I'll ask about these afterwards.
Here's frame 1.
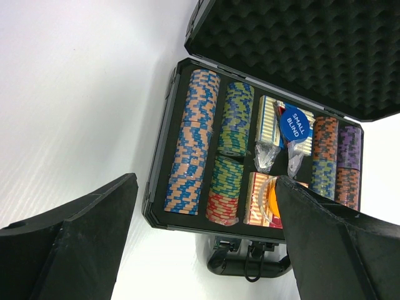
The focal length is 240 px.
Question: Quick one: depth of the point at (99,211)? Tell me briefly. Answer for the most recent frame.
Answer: Estimated at 3.9 inches.

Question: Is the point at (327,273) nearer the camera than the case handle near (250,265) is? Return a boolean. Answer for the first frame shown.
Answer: true

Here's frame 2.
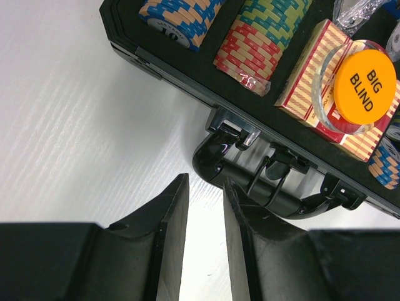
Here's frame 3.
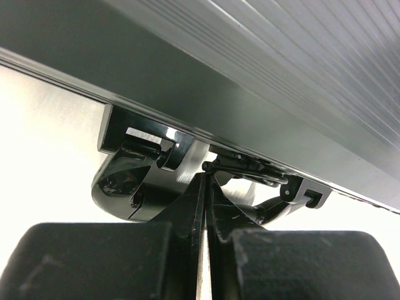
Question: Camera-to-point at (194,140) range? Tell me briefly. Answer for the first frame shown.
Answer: 11.0 inches from the camera.

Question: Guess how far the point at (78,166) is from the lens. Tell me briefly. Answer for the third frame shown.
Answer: Approximately 5.6 inches.

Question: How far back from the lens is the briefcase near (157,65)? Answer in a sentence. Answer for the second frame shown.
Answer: I'd estimate 5.8 inches.

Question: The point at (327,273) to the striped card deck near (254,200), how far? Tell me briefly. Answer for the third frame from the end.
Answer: Best guess: 8.8 inches.

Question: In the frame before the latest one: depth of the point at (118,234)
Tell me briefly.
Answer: Depth: 2.6 inches.

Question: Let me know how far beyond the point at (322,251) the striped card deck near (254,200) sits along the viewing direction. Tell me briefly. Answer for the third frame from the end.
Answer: About 8.6 inches.

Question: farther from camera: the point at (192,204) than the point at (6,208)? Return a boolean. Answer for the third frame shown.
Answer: false

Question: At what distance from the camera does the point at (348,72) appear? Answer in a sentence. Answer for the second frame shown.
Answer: It's about 6.1 inches away.

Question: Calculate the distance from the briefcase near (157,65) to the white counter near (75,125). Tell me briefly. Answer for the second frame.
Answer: Roughly 3.5 inches.

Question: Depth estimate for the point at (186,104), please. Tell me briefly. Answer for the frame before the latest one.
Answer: Roughly 8.1 inches from the viewpoint.

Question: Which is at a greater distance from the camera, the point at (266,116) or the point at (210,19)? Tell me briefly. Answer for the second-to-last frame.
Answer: the point at (266,116)

